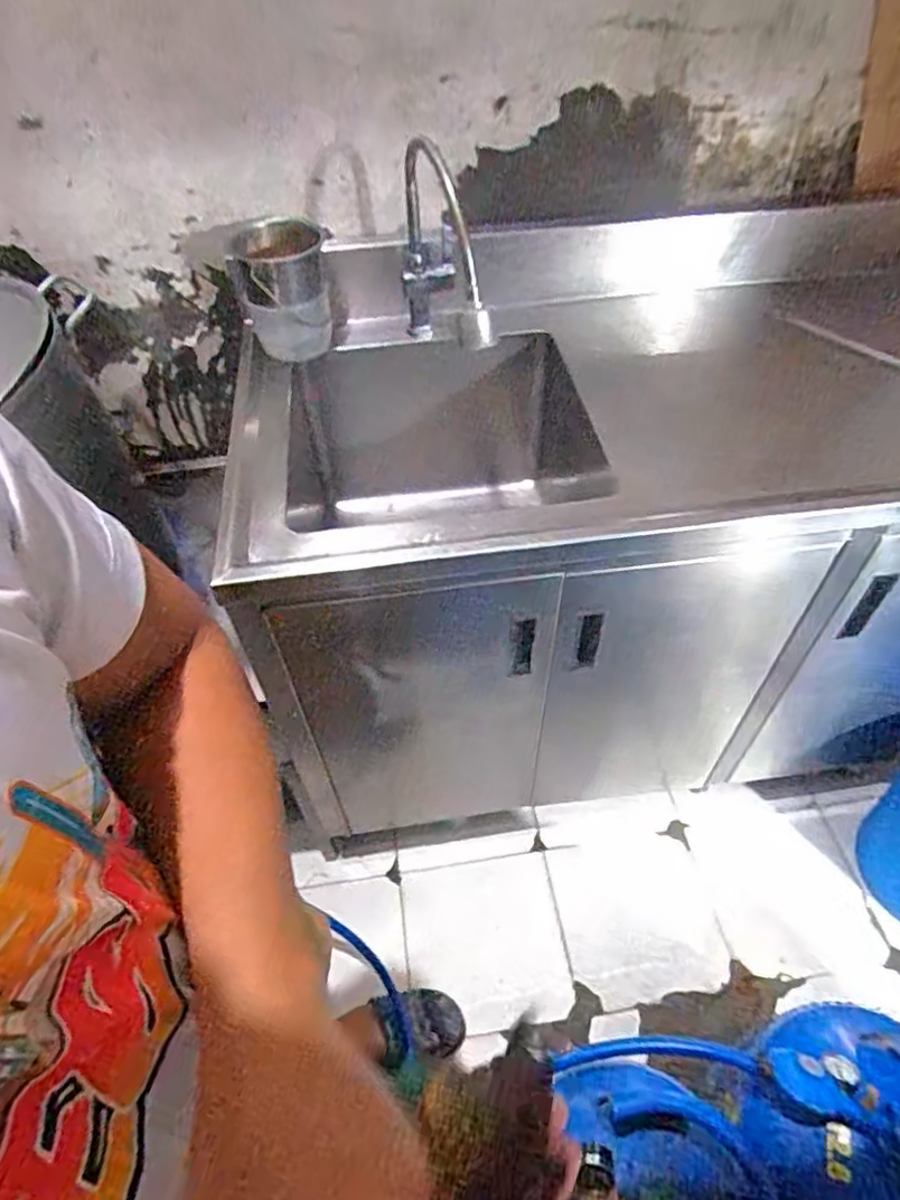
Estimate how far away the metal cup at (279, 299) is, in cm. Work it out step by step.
Edges: (280, 217), (281, 363)
Actual span ≈ 22.1 cm
Span in pixels = √((281 - 280)² + (363 - 217)²) = 146 px
Focal length ≈ 670 px
Distance = focal length × actual span / span in pixels = 670 × 22.1 / 146 = 101.4 cm
